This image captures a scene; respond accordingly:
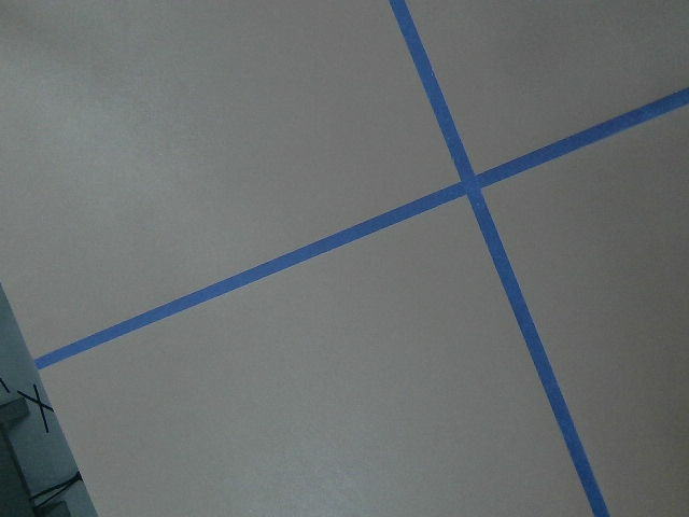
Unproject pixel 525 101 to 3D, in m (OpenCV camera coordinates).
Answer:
(0.122, -0.108, 0.338)

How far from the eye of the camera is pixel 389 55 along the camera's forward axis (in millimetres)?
353

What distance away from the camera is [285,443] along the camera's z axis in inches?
15.61

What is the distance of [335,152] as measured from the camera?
1.203 feet

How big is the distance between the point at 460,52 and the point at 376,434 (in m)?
0.283

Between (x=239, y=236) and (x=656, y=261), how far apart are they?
0.965 feet

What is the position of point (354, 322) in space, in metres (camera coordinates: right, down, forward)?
(0.007, 0.046, 0.376)

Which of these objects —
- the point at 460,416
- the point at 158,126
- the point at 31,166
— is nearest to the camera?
the point at 460,416

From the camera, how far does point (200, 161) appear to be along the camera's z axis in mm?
388

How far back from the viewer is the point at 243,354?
0.396 metres

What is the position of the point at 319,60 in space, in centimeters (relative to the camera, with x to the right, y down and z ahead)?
(-1.9, -14.5, 36.3)

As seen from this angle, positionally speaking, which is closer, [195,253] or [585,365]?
[585,365]

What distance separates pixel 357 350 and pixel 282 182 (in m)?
0.139

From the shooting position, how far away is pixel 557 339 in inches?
13.73

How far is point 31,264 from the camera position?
426 mm

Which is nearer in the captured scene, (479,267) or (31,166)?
(479,267)

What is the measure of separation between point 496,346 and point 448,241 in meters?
0.082

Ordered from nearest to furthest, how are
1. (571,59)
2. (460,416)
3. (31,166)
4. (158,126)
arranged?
(571,59) < (460,416) < (158,126) < (31,166)

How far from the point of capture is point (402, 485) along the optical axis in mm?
381

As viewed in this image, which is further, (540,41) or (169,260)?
(169,260)

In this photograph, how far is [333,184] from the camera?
0.369 metres

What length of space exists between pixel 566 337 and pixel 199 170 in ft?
0.973

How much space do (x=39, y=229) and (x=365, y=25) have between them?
314 millimetres
